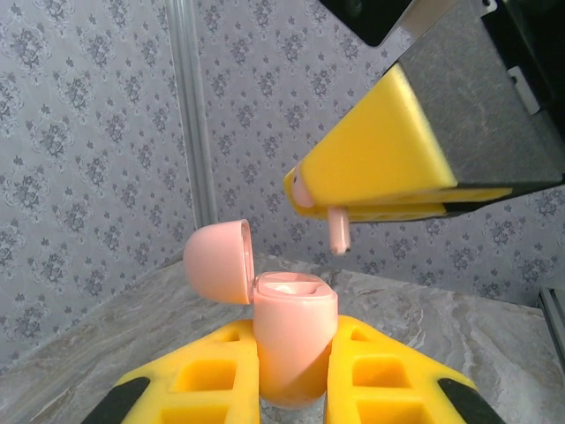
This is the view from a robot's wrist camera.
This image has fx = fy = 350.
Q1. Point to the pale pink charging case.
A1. [296, 331]

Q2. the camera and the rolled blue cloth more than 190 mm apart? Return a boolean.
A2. I don't see any rolled blue cloth in this image.

